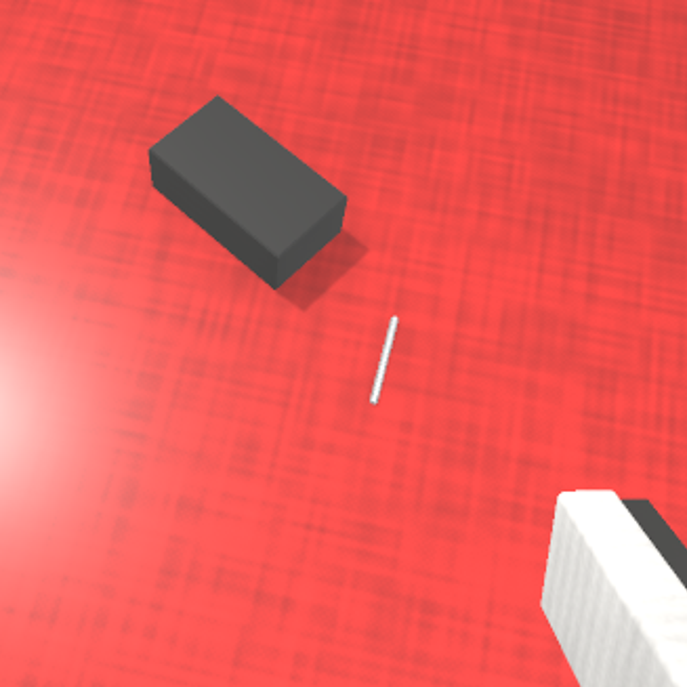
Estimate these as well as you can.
How far do I shift left or right to line up with point (x=55, y=389) (millimeters)? Return JSON. Positive means right.
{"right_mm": -78}
Robot, how far forward along the gripper's axis is the box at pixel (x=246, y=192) from your fingertips (millimeters)? Return JSON.
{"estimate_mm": 276}
how far ahead along the gripper direction is the driver bit
(Unit: millimeters) Return JSON.
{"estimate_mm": 243}
What's the along-axis gap between the gripper tips and point (x=515, y=299) (millimeters)? Return JSON.
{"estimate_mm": 268}
Would the hand remain short of point (x=55, y=389) following a 100 mm forward move along its axis? Return JSON.
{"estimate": true}
